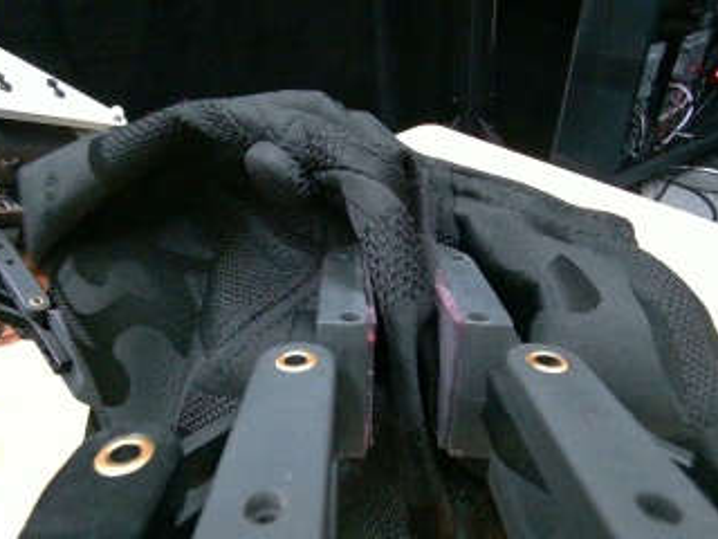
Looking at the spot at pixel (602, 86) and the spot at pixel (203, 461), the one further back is the spot at pixel (602, 86).
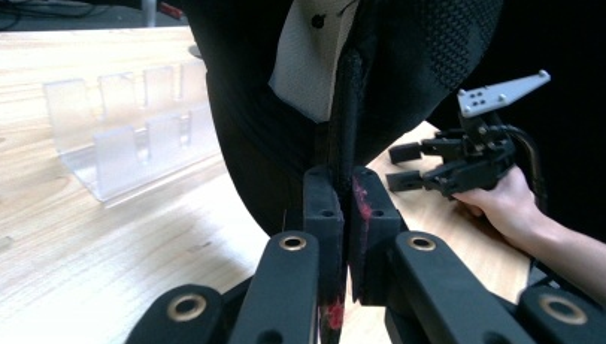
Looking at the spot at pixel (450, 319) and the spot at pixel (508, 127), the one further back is the spot at pixel (508, 127).
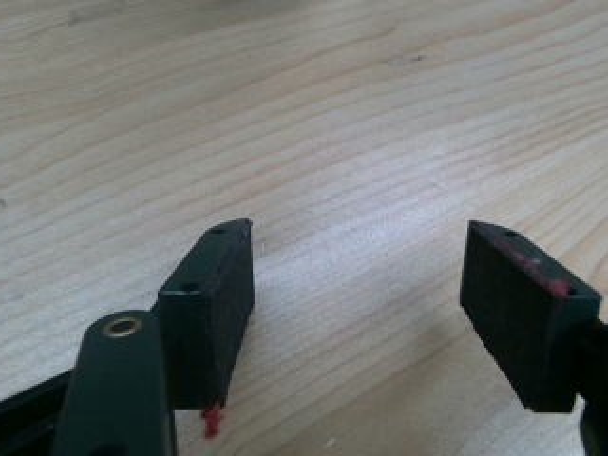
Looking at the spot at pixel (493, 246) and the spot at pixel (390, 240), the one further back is the spot at pixel (390, 240).
